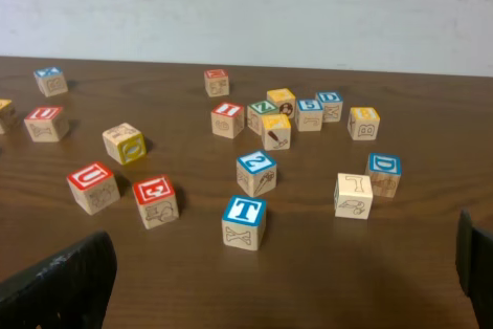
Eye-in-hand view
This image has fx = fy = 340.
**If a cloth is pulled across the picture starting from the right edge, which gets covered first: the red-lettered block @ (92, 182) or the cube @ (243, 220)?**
The cube.

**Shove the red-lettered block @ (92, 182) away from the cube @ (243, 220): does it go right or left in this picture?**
Left.

